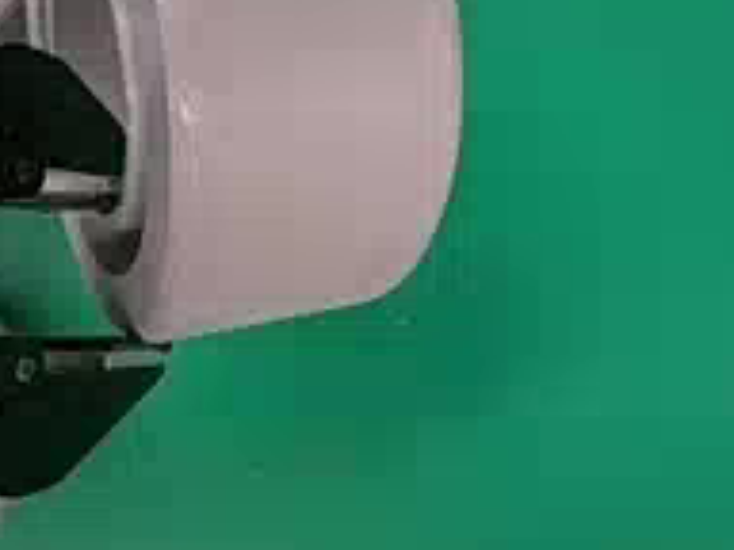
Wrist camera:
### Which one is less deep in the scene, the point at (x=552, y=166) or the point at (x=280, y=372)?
the point at (x=280, y=372)

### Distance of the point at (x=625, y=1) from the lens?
318 mm

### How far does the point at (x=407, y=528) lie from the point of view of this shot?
257 mm

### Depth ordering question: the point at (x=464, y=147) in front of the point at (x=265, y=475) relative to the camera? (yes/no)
no

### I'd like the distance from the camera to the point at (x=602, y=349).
288 mm

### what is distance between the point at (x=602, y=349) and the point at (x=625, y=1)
141 mm

